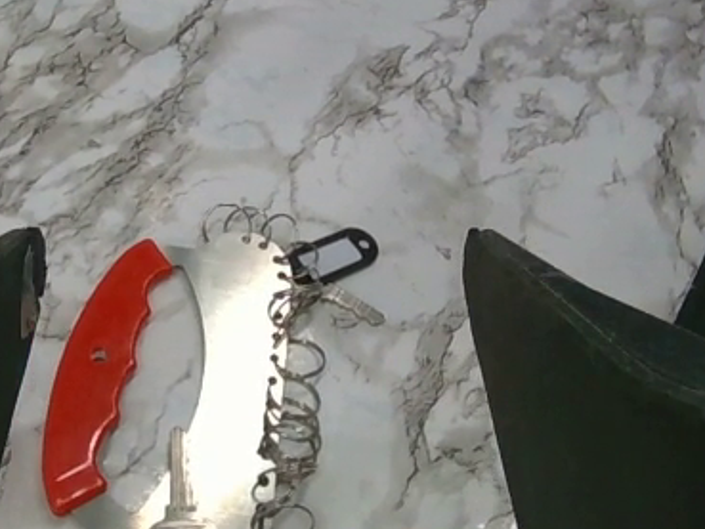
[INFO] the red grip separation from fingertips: 176 millimeters.
